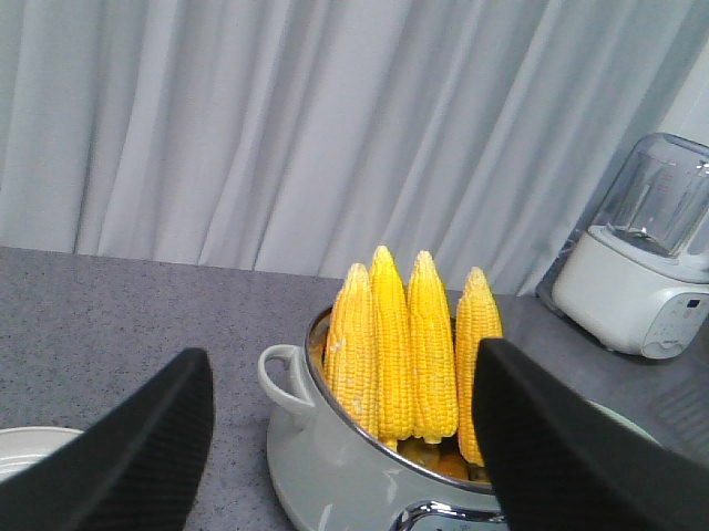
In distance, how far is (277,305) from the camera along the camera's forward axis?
76.6 cm

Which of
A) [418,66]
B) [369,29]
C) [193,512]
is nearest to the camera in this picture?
[193,512]

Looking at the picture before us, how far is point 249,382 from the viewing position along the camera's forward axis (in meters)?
0.60

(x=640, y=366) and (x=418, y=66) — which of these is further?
(x=640, y=366)

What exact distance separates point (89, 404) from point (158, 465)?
480mm

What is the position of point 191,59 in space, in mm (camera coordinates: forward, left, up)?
(670, 184, 223)

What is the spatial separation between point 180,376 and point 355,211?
0.77 metres

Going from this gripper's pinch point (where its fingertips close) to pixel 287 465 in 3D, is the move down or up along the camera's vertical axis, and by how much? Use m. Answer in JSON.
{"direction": "down", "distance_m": 0.146}

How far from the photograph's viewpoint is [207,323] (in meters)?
0.68

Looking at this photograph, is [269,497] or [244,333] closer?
[269,497]

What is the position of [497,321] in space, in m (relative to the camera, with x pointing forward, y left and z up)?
(0.526, -0.148, -0.076)

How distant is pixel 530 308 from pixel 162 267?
26.26 inches

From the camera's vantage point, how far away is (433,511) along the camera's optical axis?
36.7 cm

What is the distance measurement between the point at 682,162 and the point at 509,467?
0.97 meters

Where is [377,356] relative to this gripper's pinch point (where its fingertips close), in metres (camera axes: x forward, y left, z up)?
(0.355, -0.030, -0.069)

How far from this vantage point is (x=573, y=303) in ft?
3.26

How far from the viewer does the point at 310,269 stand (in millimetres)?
868

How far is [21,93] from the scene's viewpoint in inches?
23.80

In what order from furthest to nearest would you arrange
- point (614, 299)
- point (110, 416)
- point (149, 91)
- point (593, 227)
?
point (593, 227) > point (614, 299) > point (149, 91) > point (110, 416)

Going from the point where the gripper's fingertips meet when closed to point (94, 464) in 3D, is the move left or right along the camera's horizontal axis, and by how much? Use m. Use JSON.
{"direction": "left", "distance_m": 0.033}

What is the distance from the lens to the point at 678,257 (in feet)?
3.12

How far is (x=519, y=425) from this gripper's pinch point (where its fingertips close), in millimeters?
39

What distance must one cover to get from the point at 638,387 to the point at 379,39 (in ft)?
2.19

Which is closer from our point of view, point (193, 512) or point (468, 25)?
point (193, 512)

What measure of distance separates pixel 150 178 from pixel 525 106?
0.57m

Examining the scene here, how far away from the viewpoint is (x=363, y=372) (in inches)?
18.04

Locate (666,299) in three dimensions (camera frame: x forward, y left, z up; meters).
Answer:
(0.883, -0.516, -0.091)
